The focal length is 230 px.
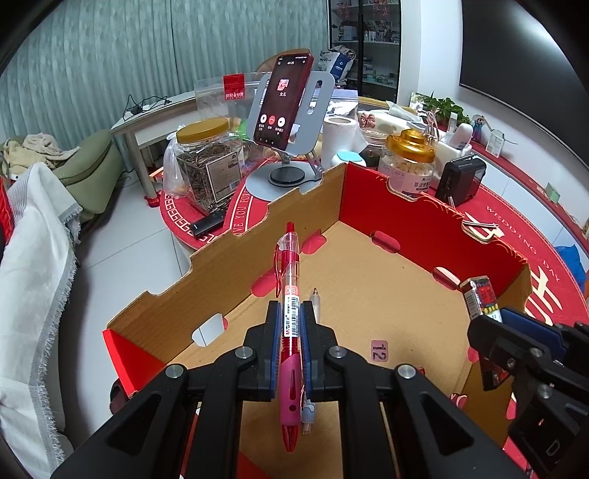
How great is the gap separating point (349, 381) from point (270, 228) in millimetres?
160

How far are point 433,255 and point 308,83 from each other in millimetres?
282

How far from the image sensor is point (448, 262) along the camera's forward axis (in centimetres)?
21.4

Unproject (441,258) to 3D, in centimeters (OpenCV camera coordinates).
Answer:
(17.7, 0.8, 21.9)

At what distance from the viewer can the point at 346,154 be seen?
354 mm

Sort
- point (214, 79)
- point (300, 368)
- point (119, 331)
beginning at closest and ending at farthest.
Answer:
1. point (300, 368)
2. point (119, 331)
3. point (214, 79)

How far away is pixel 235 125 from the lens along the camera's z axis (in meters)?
0.426

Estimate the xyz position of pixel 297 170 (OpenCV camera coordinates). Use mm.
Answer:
(17, -150, 398)

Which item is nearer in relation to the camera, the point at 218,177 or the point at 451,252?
the point at 451,252

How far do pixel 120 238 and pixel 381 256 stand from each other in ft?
4.147

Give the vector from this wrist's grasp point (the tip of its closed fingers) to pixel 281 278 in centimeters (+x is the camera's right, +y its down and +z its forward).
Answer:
(-0.5, -1.8, 0.7)

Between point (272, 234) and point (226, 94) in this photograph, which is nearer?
point (272, 234)

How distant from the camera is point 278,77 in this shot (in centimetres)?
27.6

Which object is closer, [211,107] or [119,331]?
[119,331]

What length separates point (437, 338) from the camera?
0.183m

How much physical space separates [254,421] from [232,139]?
444 millimetres

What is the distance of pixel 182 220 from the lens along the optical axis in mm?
461

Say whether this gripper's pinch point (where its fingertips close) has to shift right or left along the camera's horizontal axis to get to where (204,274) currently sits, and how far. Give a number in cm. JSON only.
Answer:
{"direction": "left", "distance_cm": 6.6}

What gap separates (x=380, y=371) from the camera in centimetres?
7.2

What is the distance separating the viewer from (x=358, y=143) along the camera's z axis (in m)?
0.359

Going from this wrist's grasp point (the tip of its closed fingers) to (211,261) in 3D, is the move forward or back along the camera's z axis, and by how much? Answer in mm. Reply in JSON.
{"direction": "forward", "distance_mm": 39}

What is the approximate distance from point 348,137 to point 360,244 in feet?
0.672

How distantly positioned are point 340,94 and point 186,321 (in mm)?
485

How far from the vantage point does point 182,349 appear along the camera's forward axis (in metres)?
0.185

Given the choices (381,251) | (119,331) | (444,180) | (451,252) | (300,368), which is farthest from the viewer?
(444,180)

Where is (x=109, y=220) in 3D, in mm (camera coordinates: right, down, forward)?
(-1159, -205, 1110)

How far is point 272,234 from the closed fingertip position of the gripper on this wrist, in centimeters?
9.8
